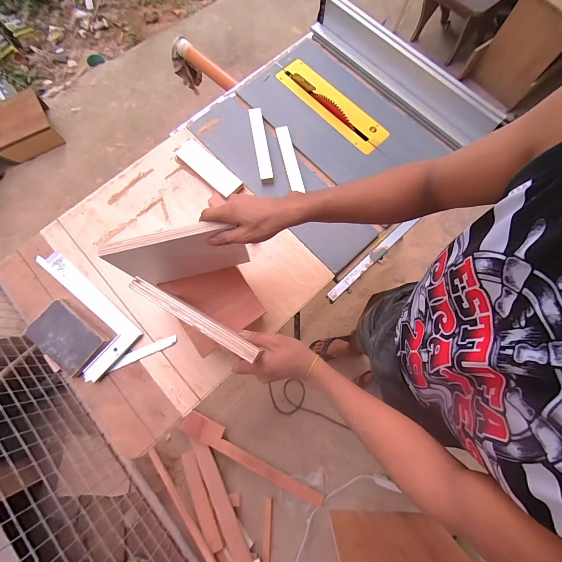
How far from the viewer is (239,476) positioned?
121.6cm

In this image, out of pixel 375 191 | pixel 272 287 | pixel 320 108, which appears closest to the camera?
pixel 375 191

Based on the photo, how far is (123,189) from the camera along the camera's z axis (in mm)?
685

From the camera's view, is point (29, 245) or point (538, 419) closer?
point (538, 419)

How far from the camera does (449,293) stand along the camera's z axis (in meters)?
0.319

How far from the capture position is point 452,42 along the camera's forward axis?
1879 mm

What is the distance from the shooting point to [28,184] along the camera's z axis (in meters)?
1.558

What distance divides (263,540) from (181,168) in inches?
55.52

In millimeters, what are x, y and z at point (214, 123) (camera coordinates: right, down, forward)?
(-178, -420, 732)

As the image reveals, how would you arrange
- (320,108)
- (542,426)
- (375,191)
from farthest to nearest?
(320,108) → (375,191) → (542,426)

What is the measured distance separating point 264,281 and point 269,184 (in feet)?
0.817

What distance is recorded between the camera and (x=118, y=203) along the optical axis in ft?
2.228

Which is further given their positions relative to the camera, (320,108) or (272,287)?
(320,108)

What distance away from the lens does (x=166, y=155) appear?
70.7cm

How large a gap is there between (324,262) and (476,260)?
0.388 metres

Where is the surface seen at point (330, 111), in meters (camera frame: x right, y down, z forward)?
(0.134, -0.456, 0.737)

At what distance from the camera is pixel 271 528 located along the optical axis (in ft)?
3.739

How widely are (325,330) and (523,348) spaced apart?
1.201 m

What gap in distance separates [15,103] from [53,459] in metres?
1.869

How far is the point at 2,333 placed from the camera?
1.132 m

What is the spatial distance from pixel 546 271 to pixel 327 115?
0.693 metres

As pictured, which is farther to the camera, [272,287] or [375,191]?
[272,287]

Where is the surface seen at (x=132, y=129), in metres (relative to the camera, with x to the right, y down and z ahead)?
(-0.924, -0.942, 1.703)
